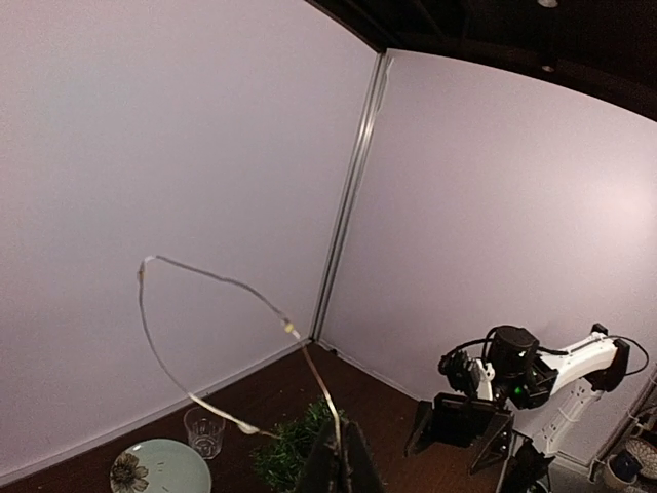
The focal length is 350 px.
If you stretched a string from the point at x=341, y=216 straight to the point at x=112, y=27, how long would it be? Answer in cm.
81 centimeters
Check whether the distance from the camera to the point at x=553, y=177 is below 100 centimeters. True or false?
True
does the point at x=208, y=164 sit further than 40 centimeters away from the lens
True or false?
True
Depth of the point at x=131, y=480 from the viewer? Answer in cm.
47 centimeters
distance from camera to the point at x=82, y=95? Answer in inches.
14 inches
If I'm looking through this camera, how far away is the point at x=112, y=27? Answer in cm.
35 centimeters
